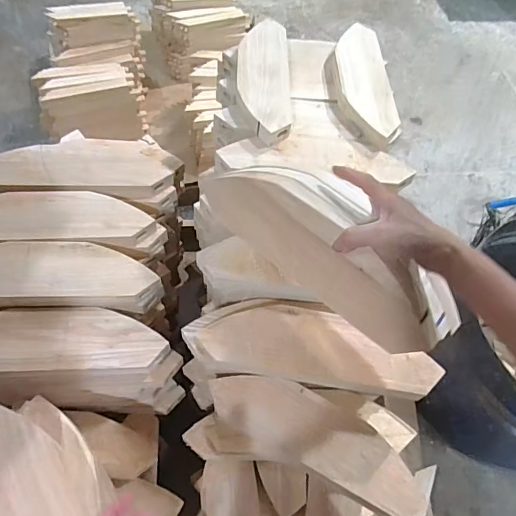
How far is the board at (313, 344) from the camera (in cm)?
59.4
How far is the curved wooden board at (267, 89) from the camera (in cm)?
78.8
